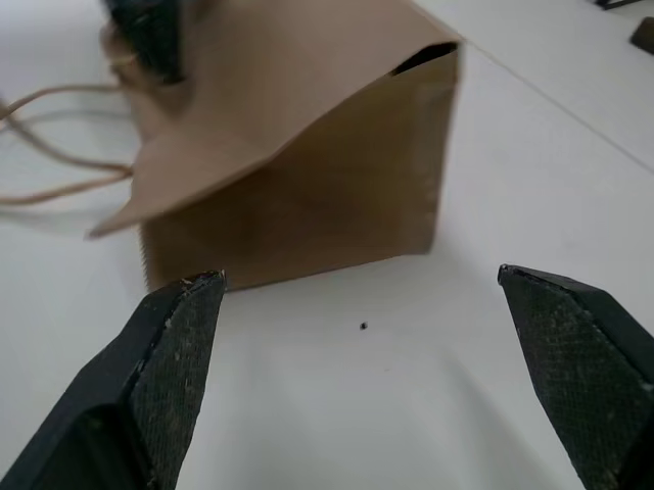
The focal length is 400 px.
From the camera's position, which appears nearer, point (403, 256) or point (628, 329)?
point (628, 329)

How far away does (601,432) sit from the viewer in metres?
0.066

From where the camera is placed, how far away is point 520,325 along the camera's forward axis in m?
0.094

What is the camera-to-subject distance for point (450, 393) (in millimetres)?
151

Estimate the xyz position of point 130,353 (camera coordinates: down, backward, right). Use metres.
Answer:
(0.017, -0.063, -0.030)

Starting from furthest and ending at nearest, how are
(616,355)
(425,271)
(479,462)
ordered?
(425,271)
(479,462)
(616,355)

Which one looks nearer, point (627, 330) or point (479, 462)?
point (627, 330)

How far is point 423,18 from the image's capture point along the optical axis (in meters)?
0.123

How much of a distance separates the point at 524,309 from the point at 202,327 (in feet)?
0.238

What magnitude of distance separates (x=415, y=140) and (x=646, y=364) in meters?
0.102

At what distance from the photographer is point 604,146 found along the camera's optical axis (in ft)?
0.903

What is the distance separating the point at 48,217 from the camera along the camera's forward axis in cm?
18.6

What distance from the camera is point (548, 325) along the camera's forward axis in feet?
0.267

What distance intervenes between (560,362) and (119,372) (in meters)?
0.078

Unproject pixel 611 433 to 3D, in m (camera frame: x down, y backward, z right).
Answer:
(0.030, -0.063, 0.046)

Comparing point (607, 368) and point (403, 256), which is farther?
point (403, 256)

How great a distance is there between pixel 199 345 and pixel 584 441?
0.074 m

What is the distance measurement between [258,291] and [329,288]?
0.032 meters

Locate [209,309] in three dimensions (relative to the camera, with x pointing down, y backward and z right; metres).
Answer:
(0.015, -0.091, -0.025)

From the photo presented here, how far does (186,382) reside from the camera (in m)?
0.075

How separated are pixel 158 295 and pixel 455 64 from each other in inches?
4.27

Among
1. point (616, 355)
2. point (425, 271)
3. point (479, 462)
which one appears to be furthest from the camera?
point (425, 271)

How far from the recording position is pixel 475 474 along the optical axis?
0.132 m
